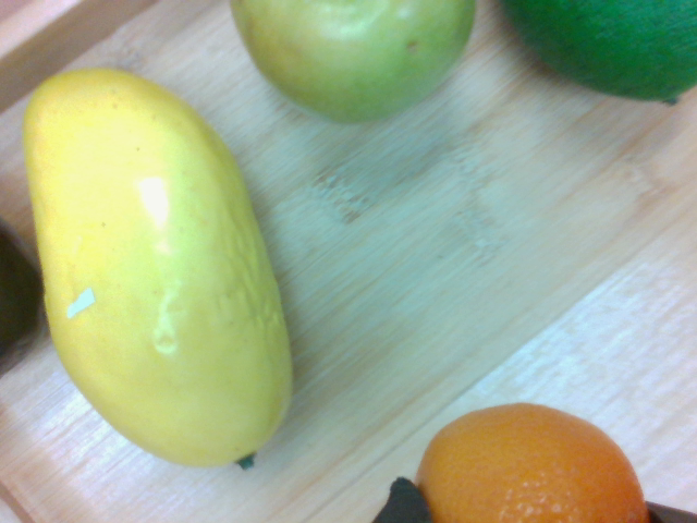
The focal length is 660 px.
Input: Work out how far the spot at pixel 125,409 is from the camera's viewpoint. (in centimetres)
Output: It's about 15.2 centimetres away.
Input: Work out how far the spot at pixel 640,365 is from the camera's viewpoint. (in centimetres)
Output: It's about 20.9 centimetres away.
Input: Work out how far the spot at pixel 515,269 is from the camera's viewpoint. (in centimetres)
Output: It's about 20.5 centimetres away.
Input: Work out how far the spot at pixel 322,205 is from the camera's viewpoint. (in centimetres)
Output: It's about 19.9 centimetres away.
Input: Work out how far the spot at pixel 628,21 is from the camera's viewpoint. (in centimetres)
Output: It's about 15.6 centimetres away.
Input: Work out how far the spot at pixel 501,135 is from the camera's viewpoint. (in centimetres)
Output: It's about 20.5 centimetres away.
